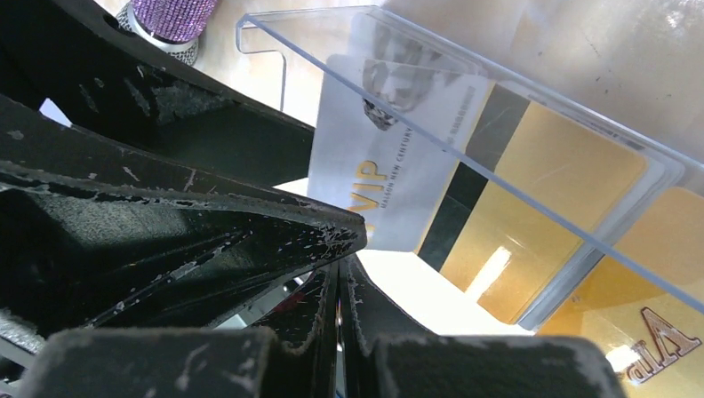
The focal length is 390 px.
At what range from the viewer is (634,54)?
106mm

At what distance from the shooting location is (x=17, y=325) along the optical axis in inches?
3.11

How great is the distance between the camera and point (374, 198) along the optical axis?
0.427 ft

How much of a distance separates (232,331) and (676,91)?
0.126 meters

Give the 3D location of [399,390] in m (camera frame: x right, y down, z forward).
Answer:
(0.004, 0.015, 0.030)

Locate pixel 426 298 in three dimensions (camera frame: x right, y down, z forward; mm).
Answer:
(39, 53, 204)

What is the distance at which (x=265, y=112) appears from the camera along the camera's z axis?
0.126 metres

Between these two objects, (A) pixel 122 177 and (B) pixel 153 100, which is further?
(B) pixel 153 100

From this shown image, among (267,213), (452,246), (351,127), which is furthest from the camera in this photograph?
(452,246)

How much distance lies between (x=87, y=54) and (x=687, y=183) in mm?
169

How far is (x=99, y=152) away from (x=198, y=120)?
0.048 metres

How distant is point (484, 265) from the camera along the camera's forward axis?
0.511ft

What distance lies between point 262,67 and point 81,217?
163 mm

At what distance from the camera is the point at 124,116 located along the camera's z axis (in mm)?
114

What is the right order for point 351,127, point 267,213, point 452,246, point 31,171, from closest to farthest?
1. point 31,171
2. point 267,213
3. point 351,127
4. point 452,246

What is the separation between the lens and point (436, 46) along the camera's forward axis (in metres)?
0.144

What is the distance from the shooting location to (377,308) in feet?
0.286

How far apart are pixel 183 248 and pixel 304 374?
0.063 m

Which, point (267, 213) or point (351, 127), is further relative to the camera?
point (351, 127)

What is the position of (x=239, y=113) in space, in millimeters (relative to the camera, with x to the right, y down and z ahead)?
(-36, -27, 122)

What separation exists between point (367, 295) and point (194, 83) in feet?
0.260

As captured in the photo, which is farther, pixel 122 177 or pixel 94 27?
pixel 94 27

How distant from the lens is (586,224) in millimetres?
120
